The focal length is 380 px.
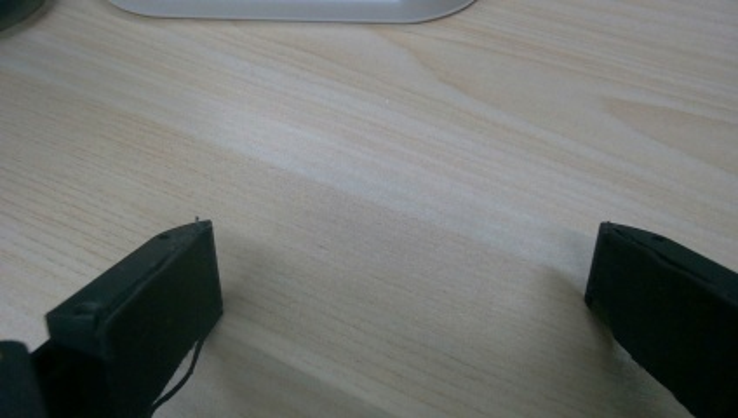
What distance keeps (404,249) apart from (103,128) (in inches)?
4.26

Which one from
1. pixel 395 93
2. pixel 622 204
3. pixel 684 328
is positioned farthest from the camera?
pixel 395 93

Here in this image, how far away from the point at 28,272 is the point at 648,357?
149mm

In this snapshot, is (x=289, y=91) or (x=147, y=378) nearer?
(x=147, y=378)

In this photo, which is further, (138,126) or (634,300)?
(138,126)

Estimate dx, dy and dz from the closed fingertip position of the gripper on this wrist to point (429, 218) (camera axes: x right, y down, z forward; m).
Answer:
(0.009, -0.004, -0.003)

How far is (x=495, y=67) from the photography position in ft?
0.446

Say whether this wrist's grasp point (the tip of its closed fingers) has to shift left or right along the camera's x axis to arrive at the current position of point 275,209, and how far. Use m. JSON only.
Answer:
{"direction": "left", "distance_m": 0.036}

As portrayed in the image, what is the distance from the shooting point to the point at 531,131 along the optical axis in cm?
12.3

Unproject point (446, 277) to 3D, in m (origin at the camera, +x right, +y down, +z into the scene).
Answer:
(0.021, 0.018, 0.101)

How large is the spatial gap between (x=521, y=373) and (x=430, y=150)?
0.067 m

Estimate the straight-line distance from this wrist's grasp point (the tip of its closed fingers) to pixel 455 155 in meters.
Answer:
0.030

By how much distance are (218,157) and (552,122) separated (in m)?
0.109

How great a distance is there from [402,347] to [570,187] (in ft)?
0.226

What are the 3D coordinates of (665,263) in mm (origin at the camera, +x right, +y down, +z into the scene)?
(50, 9, 63)

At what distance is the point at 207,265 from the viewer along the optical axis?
3.14 inches

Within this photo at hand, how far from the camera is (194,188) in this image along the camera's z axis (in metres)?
0.115

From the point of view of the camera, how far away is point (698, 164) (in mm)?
116

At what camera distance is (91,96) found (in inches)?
5.21

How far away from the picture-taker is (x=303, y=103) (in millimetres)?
129

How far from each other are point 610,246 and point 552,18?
0.112m

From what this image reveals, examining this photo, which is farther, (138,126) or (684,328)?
(138,126)

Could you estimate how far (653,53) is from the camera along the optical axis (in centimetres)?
13.8

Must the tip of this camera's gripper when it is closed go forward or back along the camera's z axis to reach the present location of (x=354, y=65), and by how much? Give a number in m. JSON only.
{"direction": "forward", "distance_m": 0.025}

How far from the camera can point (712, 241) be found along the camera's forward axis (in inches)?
4.12

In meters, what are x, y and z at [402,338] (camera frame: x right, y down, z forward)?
(0.009, 0.032, 0.094)

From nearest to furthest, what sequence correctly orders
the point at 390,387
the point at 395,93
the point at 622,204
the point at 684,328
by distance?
the point at 684,328 → the point at 390,387 → the point at 622,204 → the point at 395,93
